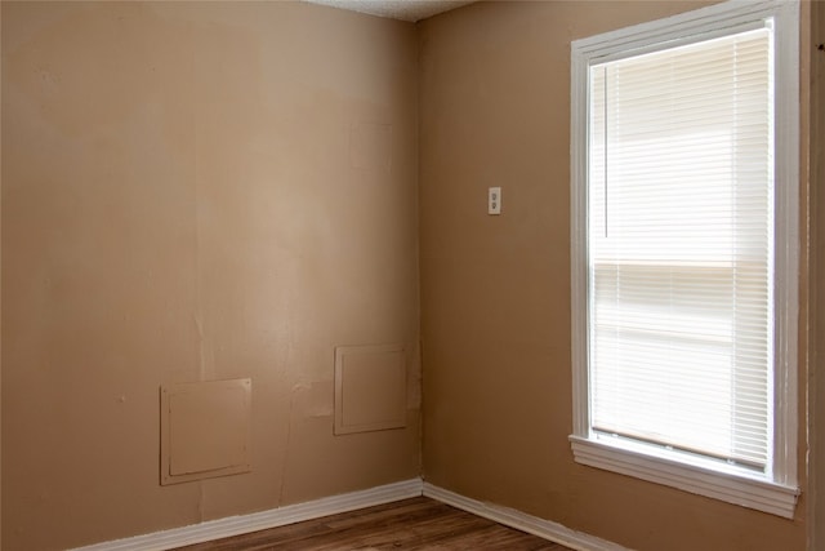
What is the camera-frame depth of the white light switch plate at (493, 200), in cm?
396.1
